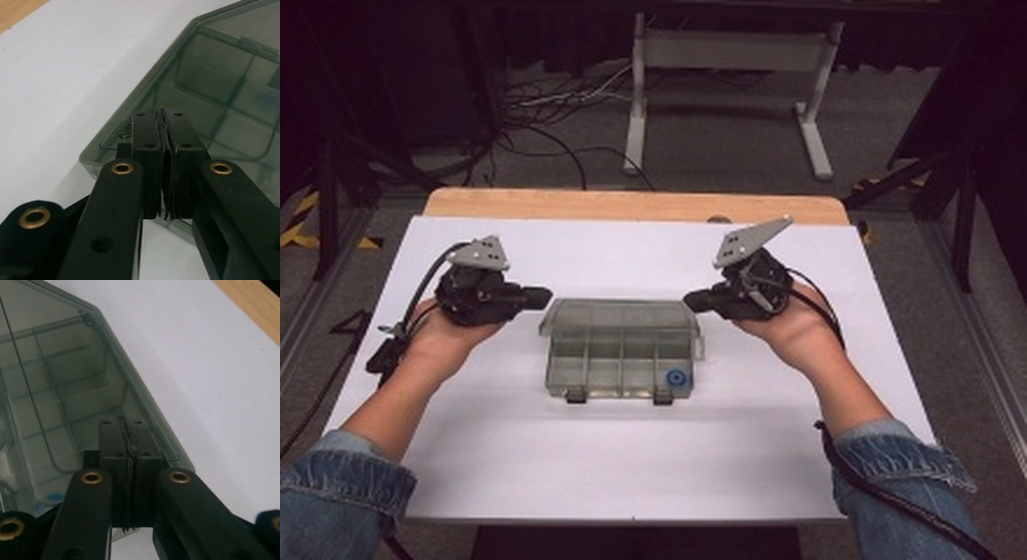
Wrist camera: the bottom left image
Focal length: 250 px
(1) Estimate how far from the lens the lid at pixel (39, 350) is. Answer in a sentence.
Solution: I'd estimate 10.2 inches.
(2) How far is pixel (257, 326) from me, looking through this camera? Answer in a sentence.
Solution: The camera is 14.2 inches from pixel (257, 326).
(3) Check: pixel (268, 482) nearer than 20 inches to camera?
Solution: yep
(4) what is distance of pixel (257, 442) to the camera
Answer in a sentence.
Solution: It's roughly 10.7 inches from the lens.
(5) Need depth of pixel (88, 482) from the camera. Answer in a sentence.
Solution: I'd estimate 2.7 inches.
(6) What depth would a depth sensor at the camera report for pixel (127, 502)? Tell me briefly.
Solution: Close to 3.2 inches.
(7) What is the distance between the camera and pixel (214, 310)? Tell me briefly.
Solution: Roughly 14.4 inches from the viewpoint.
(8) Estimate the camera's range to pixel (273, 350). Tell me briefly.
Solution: Depth: 13.5 inches.
